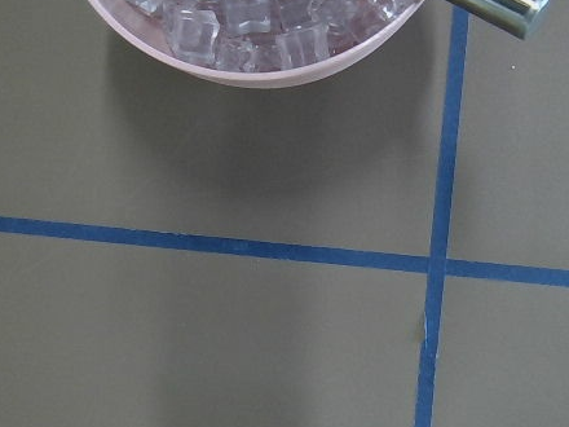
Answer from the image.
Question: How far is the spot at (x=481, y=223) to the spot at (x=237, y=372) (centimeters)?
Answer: 17.5 centimeters.

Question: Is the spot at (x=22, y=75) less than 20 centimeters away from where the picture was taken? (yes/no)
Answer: No.

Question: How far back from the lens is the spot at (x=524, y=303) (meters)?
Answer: 0.353 meters.

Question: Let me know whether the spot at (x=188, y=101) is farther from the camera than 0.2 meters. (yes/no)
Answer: Yes.

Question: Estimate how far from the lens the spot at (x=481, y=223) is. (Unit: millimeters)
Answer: 359 millimeters.

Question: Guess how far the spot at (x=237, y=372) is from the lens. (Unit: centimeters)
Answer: 36.6 centimeters.

